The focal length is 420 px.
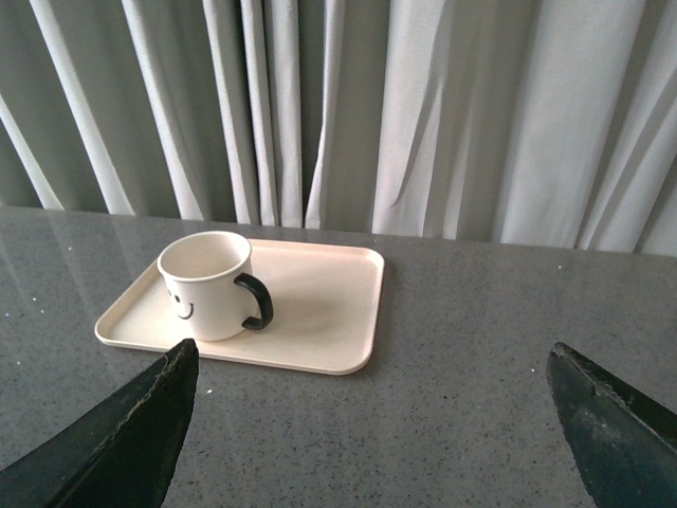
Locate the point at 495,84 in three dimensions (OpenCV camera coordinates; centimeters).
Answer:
(19.1, -21.3, 51.1)

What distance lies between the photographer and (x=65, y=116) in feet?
2.179

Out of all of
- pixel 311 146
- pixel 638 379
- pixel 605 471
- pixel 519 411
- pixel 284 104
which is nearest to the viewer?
pixel 605 471

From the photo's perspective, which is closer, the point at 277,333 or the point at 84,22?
the point at 277,333

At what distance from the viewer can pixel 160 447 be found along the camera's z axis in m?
0.081

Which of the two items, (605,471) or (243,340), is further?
(243,340)

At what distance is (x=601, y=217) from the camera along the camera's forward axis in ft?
1.805

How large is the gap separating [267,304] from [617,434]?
0.364 metres

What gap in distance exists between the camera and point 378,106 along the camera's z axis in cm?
55.9

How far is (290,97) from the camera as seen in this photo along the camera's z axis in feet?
1.778

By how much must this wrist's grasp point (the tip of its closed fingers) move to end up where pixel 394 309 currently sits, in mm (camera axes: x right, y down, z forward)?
(57, 37, 394)

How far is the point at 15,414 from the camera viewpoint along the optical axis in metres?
0.377

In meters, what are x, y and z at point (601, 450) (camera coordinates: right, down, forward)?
(0.051, 0.037, 0.082)

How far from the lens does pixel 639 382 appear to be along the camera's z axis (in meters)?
0.396

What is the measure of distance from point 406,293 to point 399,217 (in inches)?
5.52

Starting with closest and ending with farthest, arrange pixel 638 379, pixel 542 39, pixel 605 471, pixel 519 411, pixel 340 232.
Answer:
pixel 605 471 < pixel 519 411 < pixel 638 379 < pixel 542 39 < pixel 340 232

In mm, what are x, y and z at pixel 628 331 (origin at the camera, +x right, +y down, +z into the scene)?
(316, 79, 454)

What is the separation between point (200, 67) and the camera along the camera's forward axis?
579 millimetres

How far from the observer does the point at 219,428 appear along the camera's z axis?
1.190ft

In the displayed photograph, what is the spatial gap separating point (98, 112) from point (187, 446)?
51.1cm

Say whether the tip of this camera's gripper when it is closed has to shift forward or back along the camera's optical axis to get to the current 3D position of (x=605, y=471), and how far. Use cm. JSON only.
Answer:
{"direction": "back", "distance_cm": 1.9}

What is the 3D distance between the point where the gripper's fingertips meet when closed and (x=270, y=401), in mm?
313

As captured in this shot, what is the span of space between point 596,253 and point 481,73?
0.303m

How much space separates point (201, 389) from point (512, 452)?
0.280 m

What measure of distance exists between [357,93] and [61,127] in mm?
491

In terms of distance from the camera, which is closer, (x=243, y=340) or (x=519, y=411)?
(x=519, y=411)

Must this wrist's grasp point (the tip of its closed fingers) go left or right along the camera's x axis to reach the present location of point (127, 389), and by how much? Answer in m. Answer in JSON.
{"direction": "left", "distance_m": 0.047}
